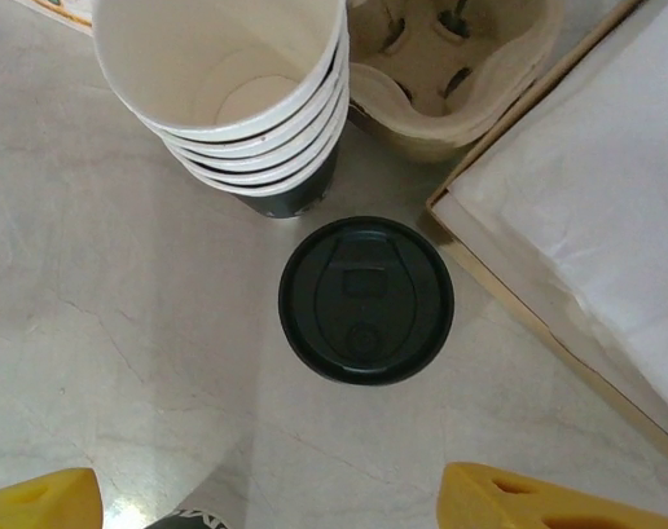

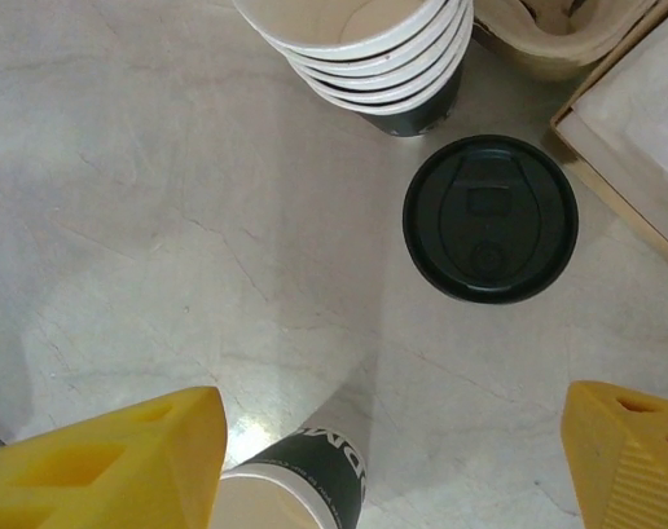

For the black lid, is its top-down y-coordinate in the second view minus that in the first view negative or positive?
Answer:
Negative.
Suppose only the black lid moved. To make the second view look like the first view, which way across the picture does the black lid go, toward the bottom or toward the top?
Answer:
Toward the bottom.
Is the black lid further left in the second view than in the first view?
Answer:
No.
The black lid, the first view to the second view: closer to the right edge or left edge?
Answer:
Right edge.
